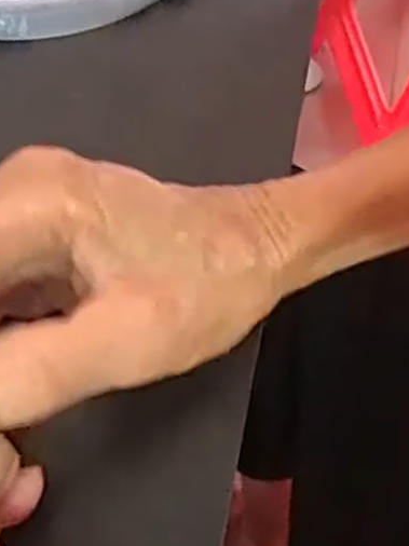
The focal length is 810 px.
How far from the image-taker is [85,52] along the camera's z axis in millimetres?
331

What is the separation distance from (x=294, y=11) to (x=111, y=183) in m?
0.174

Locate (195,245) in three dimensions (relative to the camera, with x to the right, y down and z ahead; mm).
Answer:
(-2, -8, 224)

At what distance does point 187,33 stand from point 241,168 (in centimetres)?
6.6

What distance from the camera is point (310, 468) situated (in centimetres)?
61.6

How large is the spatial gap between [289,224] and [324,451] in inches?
15.88

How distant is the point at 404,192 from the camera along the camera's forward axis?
270mm

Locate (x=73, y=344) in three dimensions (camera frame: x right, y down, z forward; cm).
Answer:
(-3.2, 1.7, 20.1)

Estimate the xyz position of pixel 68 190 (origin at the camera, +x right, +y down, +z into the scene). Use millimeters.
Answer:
(-37, -23, 218)

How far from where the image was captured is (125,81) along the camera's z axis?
0.333 metres

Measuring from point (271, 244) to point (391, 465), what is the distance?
0.420 meters

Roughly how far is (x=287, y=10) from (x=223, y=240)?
17.2 cm

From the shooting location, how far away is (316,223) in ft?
0.822

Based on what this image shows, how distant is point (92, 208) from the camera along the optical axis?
8.54 inches

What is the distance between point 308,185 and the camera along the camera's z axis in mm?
259

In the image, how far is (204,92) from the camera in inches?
13.38

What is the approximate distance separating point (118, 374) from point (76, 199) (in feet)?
0.156

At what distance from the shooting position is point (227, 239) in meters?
0.231
